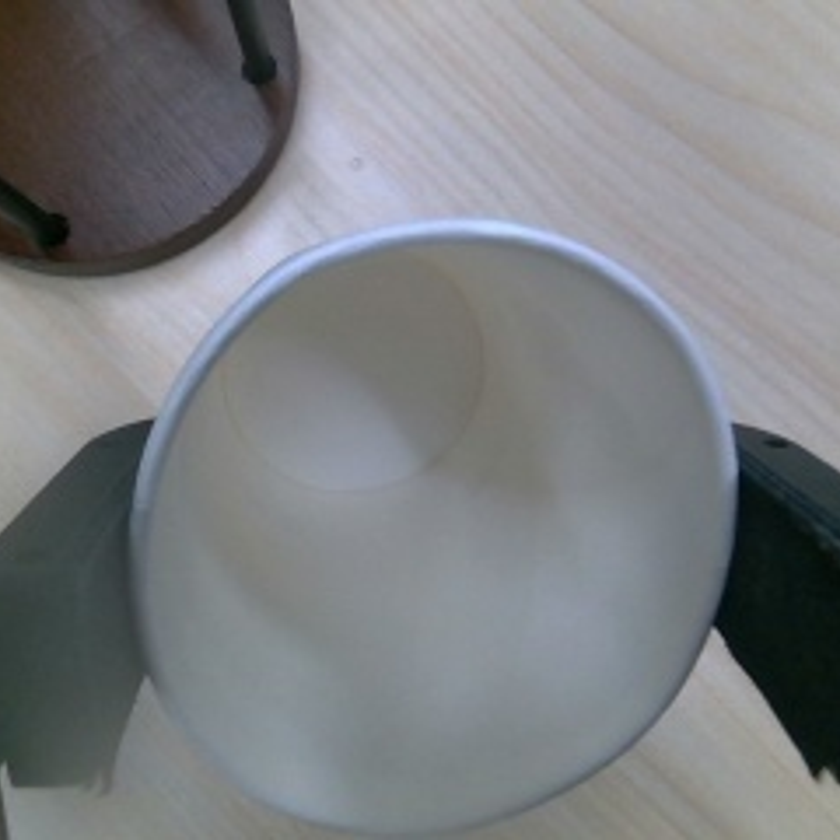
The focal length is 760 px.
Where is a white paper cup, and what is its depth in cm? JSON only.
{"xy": [432, 523], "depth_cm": 13.9}
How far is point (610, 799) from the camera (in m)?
0.173
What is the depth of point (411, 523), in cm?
14.1
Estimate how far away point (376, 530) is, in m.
0.141
